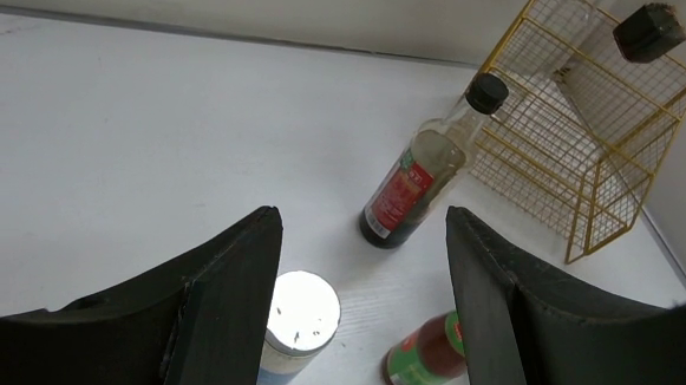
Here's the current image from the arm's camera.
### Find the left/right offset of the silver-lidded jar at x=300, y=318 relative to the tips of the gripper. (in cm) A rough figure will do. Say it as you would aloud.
left by five centimetres

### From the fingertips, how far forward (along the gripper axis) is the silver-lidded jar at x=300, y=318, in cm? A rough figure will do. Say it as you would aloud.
three centimetres

